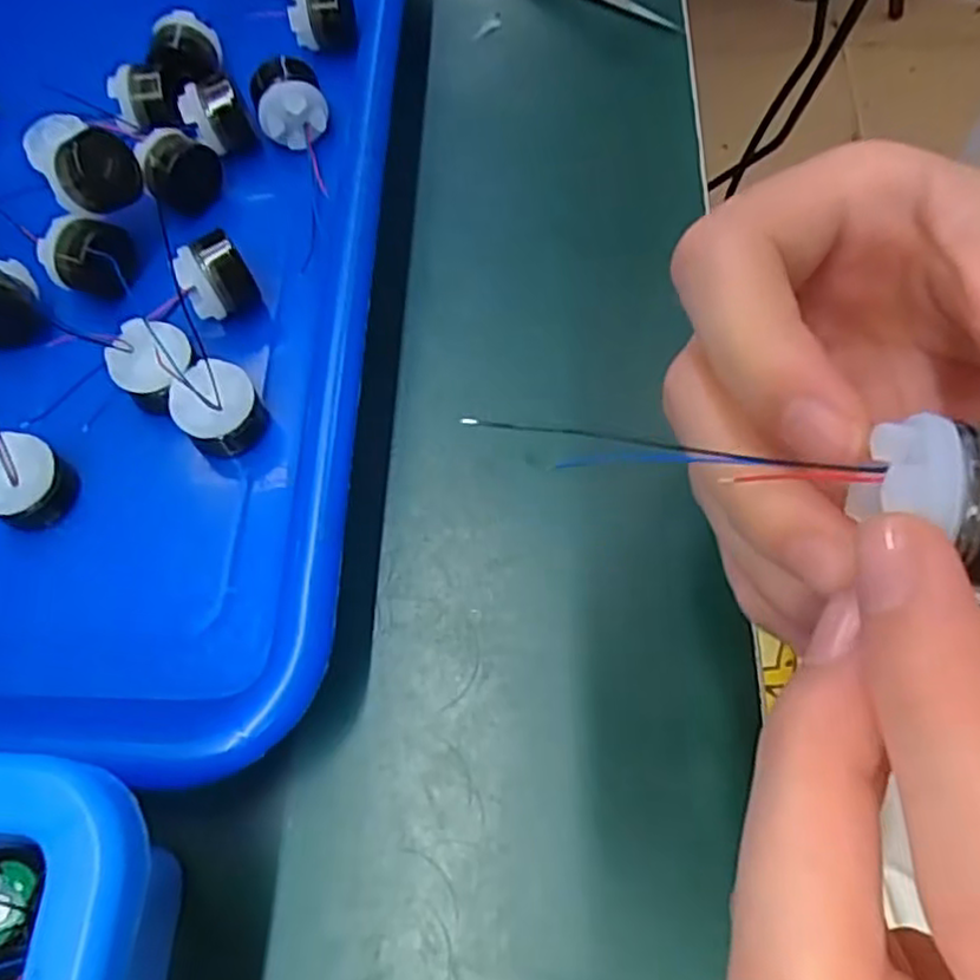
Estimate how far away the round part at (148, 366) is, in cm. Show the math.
Opposite edges: (180, 328), (139, 407)
Real span: about 2.4 cm
Span in the image = sqrt((180 - 139)^2 + (407 - 328)^2) = 89 px
Focal length: about 800 px
Distance = focal length * real span / span in the image = 800 * 2.4 / 89 = 21.6 cm
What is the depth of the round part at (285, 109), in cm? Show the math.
Opposite edges: (289, 56), (289, 150)
Real span: about 2.9 cm
Span in the image = 150 - 56 = 94 px
Distance = focal length * real span / span in the image = 800 * 2.9 / 94 = 24.7 cm
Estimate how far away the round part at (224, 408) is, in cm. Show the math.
Opposite edges: (188, 368), (250, 449)
Real span: about 2.7 cm
Span in the image = sqrt((250 - 188)^2 + (449 - 368)^2) = 102 px
Distance = focal length * real span / span in the image = 800 * 2.7 / 102 = 21.2 cm
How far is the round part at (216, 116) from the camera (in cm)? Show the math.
Opposite edges: (204, 80), (230, 155)
Real span: about 2.4 cm
Span in the image = sqrt((230 - 204)^2 + (155 - 80)^2) = 79 px
Distance = focal length * real span / span in the image = 800 * 2.4 / 79 = 24.3 cm
